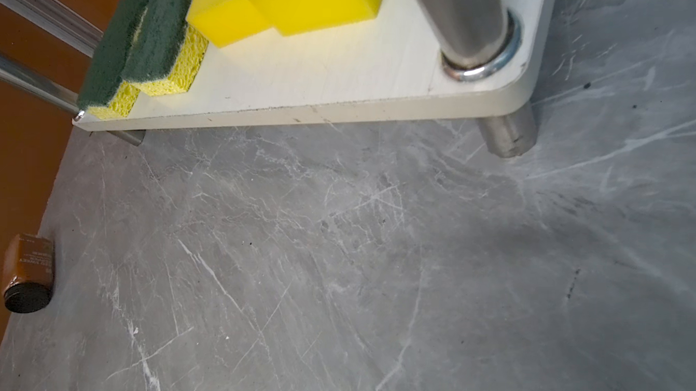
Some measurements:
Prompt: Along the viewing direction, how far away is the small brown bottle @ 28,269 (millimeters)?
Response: 468 mm, roughly.

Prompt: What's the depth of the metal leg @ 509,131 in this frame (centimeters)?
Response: The metal leg @ 509,131 sits about 16.3 cm away.

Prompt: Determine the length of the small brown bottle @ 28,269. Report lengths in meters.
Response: Roughly 0.105 m at its longest.

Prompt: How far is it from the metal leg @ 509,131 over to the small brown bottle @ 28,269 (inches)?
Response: Approximately 23.9 in.

